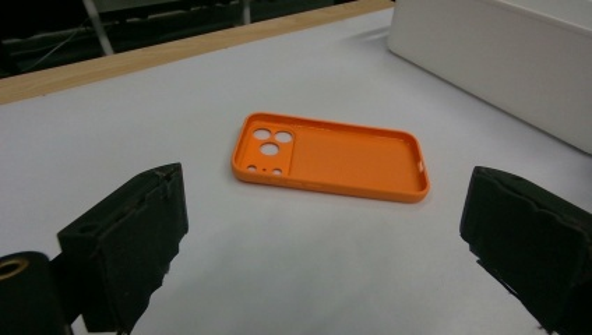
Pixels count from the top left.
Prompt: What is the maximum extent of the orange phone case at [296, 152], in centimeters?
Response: 15.5 centimeters

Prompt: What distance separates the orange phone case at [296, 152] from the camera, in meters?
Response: 0.257 meters

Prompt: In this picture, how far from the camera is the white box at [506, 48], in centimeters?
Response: 28.8 centimeters

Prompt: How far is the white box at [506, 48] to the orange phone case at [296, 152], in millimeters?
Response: 227 millimeters

